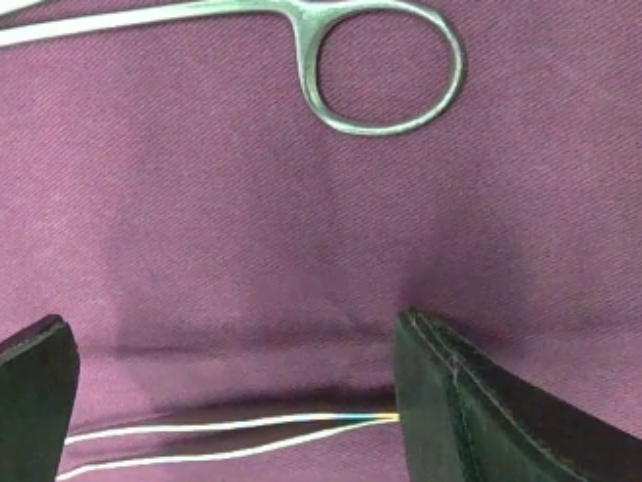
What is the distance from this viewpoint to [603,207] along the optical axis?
135 mm

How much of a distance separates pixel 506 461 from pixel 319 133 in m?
0.07

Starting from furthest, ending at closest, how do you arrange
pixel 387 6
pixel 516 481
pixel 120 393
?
pixel 120 393 > pixel 387 6 > pixel 516 481

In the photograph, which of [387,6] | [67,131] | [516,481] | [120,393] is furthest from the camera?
[120,393]

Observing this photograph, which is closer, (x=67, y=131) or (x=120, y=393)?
(x=67, y=131)

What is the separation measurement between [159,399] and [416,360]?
0.07m

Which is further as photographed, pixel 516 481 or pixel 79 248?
pixel 79 248

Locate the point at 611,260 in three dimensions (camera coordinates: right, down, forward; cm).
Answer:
(5.1, 0.3, 13.8)

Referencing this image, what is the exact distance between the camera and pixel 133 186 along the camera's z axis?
0.497 ft

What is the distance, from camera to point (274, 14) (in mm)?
134

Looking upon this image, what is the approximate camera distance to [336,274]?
150 mm

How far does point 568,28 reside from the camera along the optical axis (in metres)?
0.12

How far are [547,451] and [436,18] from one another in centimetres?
7.4

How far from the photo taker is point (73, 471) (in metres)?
0.18

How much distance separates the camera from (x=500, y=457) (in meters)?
0.09

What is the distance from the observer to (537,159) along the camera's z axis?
5.27 inches

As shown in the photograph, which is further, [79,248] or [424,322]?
[79,248]

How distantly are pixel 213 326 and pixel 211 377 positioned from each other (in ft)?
0.04

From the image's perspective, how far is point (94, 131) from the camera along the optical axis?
148 mm

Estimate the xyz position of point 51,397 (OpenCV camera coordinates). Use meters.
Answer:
(-0.046, 0.027, 0.128)

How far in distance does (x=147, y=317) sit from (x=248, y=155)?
0.04 meters

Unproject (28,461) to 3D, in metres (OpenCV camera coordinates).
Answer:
(-0.045, 0.034, 0.115)

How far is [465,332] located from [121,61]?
8.4 centimetres
